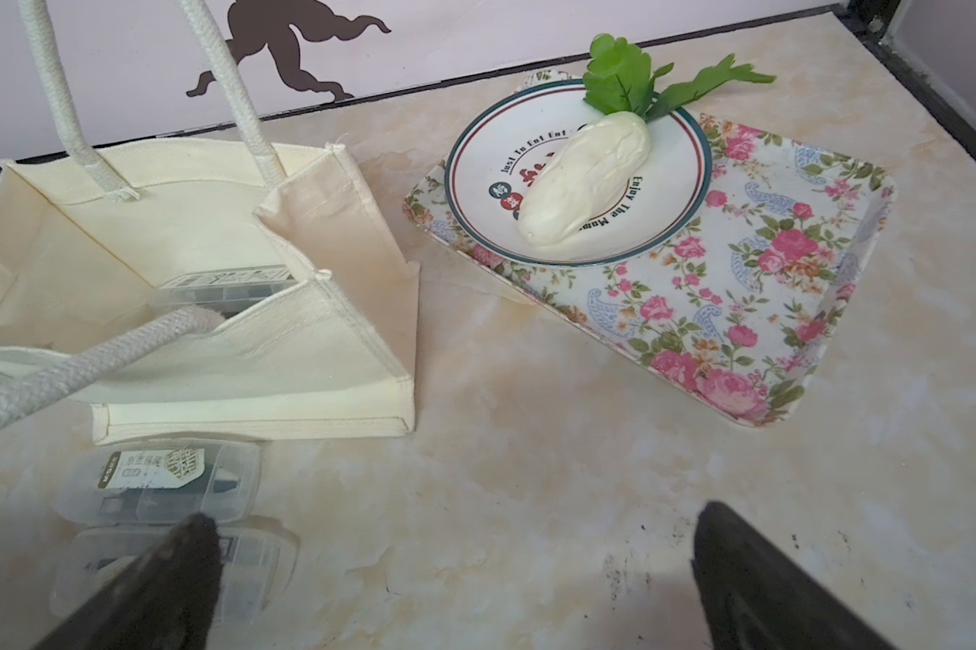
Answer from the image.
Query: The floral tray seen at (794, 294) stays put; if you carried the white radish seen at (583, 174) there, would you move it right or left across the image?
Result: right
Query: If the robot's other arm moved the plate seen at (667, 206) into line with this gripper, toward which side of the image would it move it?
Result: left
Query: Vertical direction only, in the image: which way is the floral tray seen at (794, 294) from the white radish seen at (583, 174), up or down?
Result: down
